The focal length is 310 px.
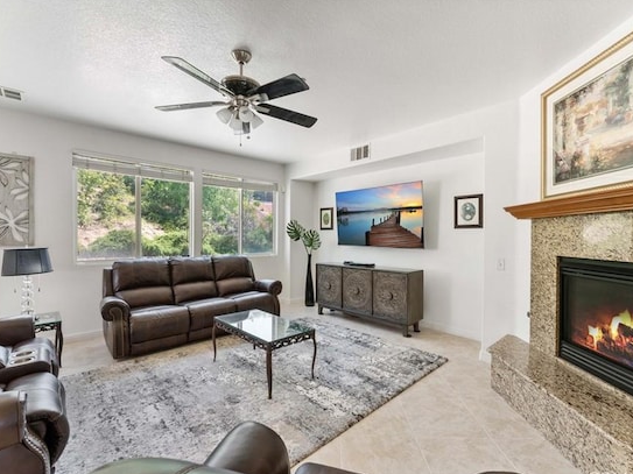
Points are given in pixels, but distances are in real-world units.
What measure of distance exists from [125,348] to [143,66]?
2.68m

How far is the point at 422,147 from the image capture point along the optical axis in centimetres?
375

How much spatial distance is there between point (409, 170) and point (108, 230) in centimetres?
431

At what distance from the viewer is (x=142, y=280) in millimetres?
3920

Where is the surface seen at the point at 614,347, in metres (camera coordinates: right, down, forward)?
(1.95, 0.72, 1.91)

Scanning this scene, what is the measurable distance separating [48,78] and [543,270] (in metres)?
4.58

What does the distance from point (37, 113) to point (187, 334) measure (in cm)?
305

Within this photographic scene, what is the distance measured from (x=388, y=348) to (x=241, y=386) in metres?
1.70

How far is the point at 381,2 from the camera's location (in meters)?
1.79

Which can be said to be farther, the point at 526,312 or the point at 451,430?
the point at 526,312

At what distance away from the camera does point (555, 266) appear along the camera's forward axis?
2373mm

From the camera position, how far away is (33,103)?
131 inches

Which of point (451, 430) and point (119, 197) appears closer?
point (451, 430)

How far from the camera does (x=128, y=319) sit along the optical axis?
3.25 meters

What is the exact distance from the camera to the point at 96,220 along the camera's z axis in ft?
13.6

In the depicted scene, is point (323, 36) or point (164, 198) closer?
point (323, 36)

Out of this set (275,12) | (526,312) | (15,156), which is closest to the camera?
(275,12)

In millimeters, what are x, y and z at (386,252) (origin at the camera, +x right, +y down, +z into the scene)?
(1140, 250, 4878)

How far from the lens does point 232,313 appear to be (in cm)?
356

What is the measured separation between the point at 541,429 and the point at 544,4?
8.65ft

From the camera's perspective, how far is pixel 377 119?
3.58 m

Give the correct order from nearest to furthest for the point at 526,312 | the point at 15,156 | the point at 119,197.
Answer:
the point at 526,312, the point at 15,156, the point at 119,197

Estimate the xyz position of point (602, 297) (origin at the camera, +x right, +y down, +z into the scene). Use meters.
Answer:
(1.97, 0.42, 2.03)
